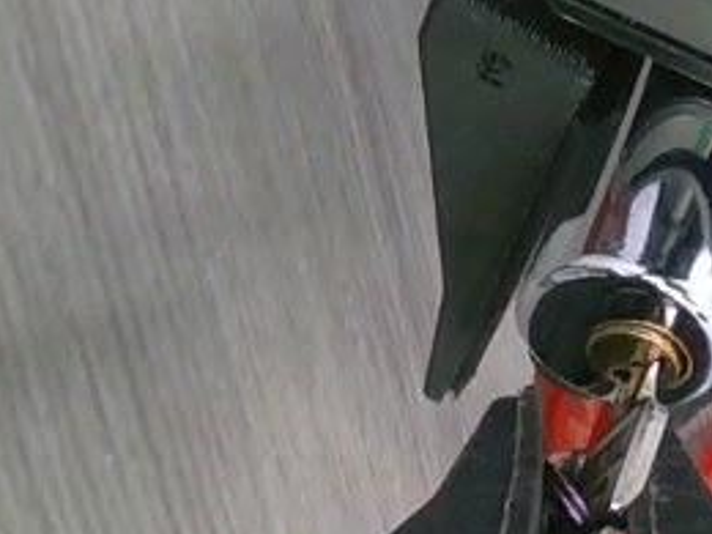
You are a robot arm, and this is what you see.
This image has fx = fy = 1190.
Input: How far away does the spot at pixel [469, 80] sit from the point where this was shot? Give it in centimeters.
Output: about 15.4 centimeters
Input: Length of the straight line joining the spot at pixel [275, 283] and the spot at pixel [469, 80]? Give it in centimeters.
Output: about 11.5 centimeters
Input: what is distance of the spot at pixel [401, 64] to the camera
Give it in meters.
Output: about 0.277 meters
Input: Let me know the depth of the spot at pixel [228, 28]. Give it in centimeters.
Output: about 25.8 centimeters
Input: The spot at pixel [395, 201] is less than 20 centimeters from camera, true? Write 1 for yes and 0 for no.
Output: 0
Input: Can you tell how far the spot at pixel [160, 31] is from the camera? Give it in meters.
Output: about 0.251 meters
